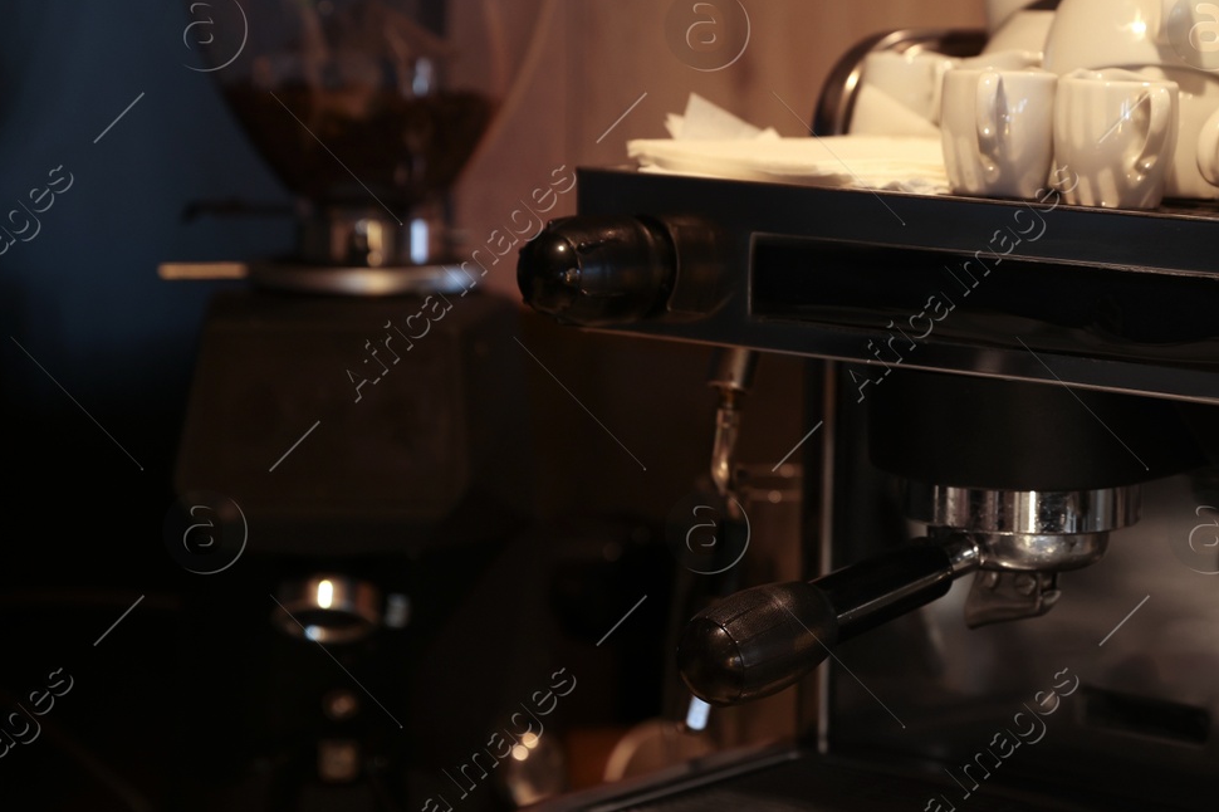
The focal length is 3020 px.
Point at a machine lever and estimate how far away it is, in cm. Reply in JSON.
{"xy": [811, 619], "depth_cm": 95.0}
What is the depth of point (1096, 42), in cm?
99.4
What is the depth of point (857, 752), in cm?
113.9
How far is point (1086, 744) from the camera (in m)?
1.096
